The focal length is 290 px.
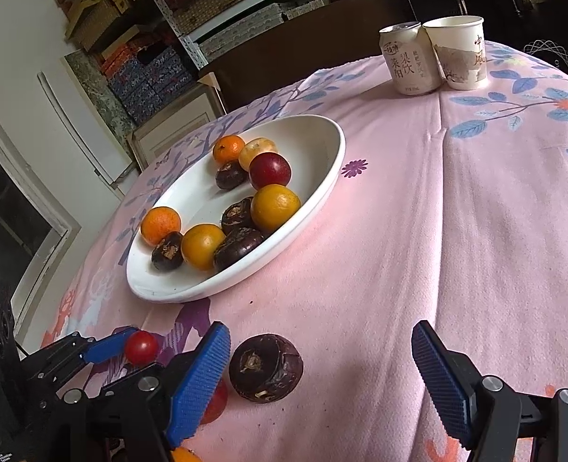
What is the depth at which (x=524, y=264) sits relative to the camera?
4.46 inches

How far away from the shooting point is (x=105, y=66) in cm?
124.6

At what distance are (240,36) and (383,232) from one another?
1238mm

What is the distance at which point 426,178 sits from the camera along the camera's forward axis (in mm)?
198

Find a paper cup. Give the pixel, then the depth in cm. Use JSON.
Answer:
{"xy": [459, 52], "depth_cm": 22.7}

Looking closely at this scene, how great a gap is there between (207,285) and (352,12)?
3.638 ft

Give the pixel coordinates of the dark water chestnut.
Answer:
[266, 367]

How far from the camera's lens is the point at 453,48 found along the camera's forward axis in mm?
228

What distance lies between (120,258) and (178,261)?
0.21 metres

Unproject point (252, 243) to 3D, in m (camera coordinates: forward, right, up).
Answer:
(0.196, -0.021, -0.009)

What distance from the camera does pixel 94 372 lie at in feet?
0.82

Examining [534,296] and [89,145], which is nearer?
[534,296]

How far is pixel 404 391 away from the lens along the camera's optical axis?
0.11 meters

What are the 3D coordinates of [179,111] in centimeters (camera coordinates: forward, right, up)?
(125.4, -51.6, 57.3)

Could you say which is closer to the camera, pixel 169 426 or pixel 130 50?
pixel 169 426

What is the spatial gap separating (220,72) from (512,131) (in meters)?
1.25

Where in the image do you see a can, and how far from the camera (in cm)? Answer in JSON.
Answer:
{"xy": [408, 60], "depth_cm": 27.4}

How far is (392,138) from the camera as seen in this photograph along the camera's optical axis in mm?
259

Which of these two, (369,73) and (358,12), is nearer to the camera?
(369,73)

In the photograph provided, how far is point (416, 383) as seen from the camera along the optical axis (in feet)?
0.36
